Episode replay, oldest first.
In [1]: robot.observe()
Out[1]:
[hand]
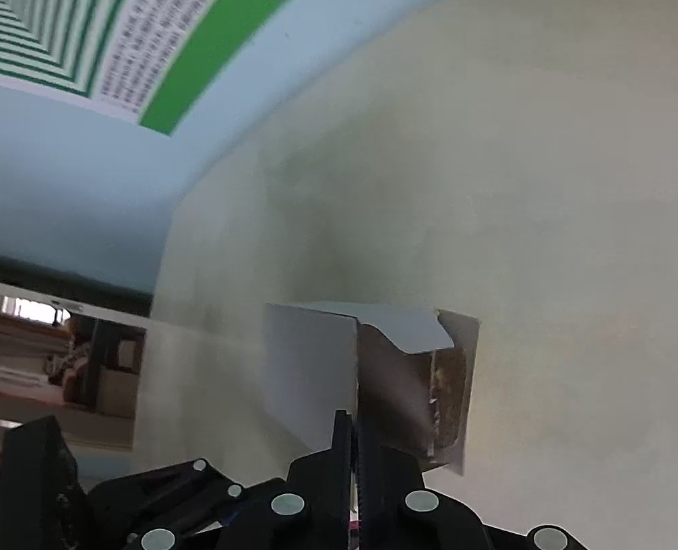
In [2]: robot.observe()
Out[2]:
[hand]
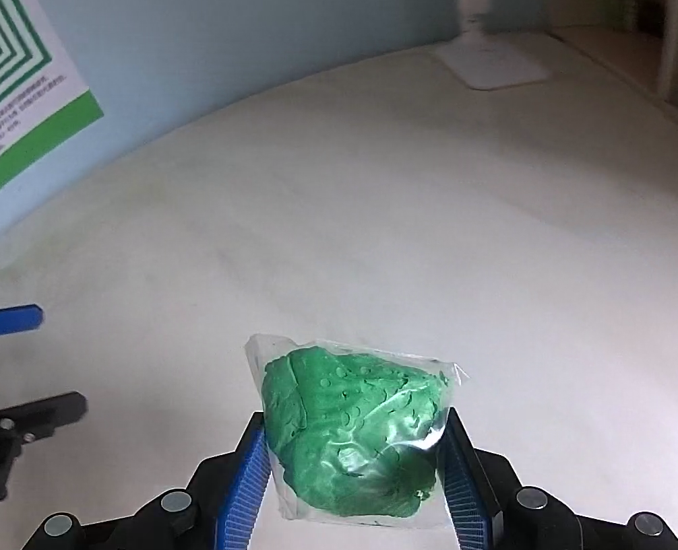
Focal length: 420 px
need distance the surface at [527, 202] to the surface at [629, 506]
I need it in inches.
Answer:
9.1 inches.
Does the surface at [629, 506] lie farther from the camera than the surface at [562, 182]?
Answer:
No.
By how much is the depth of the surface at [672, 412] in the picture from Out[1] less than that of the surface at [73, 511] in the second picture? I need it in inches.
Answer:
5.5 inches.
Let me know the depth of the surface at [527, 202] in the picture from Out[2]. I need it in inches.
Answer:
11.8 inches.
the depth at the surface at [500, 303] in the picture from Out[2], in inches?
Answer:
9.9 inches.
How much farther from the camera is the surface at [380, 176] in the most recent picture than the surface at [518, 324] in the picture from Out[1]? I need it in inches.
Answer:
8.5 inches.
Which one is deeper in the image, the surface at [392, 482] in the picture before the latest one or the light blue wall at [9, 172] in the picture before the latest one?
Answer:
The light blue wall at [9, 172] in the picture before the latest one.
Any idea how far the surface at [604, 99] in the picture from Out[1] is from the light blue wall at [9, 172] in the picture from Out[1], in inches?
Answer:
33.3 inches.
